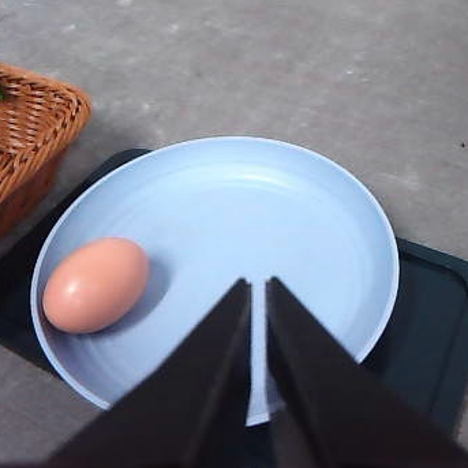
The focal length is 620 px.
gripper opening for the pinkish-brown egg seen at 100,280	6 cm.
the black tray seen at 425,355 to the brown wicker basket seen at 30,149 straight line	25 cm.
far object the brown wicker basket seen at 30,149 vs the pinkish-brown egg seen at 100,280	The brown wicker basket.
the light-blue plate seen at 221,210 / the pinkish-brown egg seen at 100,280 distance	10 cm.
